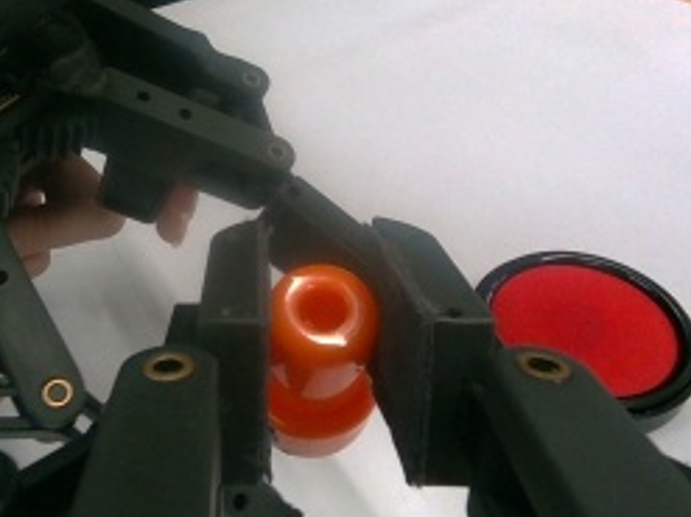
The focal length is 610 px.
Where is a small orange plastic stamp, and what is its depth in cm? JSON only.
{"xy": [325, 314], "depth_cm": 9.3}
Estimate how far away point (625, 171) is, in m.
0.270
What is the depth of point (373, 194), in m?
0.279
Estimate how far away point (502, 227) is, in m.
0.253
